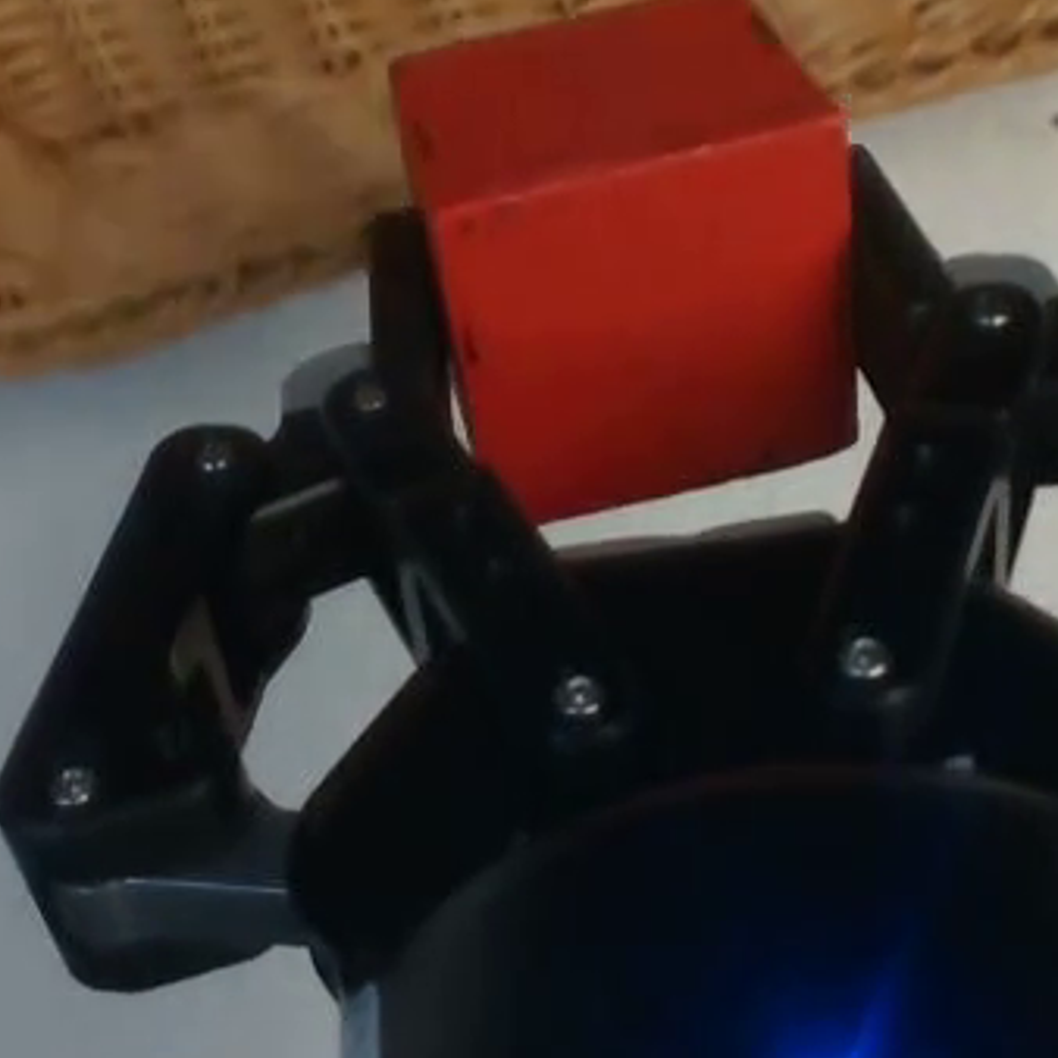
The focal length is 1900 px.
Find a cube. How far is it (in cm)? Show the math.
Location: (636, 248)
Edge pixels: (441, 298), (853, 204)
Apparent span = sqrt((853 - 441)^2 + (298 - 204)^2) = 423 px
Physical span ≈ 4.5 cm
Depth = focal length * physical span / apparent span = 1900 * 4.5 / 423 = 20.2 cm
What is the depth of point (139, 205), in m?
0.379
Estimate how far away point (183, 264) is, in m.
0.356
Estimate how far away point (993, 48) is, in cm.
36.3
